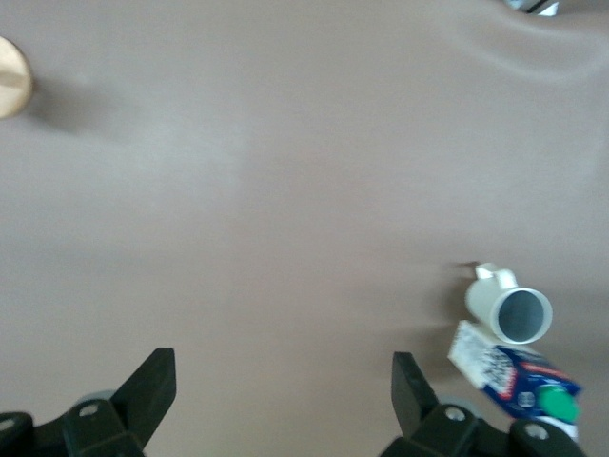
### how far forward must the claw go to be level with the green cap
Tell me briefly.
About 24.7cm.

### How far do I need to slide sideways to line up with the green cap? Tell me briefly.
29.9cm right, approximately.

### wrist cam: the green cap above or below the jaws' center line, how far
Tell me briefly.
Around 15.6cm down, I think.

